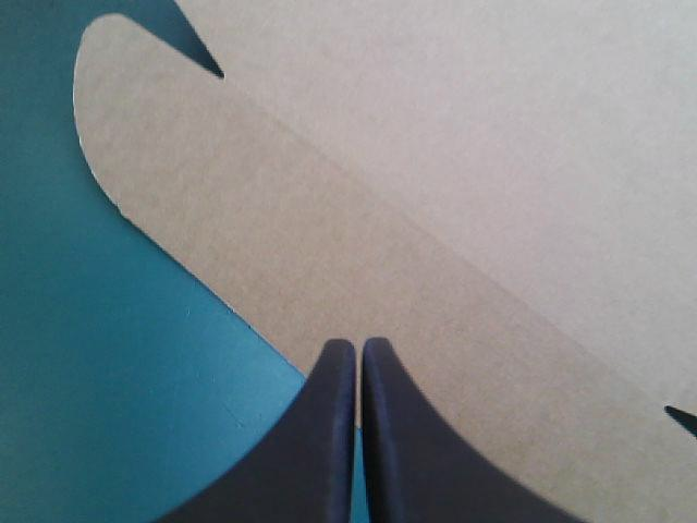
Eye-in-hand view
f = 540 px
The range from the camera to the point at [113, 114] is 34.8 cm.
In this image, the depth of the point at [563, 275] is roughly 30.2 cm.
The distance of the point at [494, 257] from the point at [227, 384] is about 16.3 cm.
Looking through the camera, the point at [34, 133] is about 34.7 cm away.
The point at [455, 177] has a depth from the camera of 32.7 cm.
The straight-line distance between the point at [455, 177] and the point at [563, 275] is 8.3 cm.
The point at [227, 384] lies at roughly 28.5 cm from the camera.
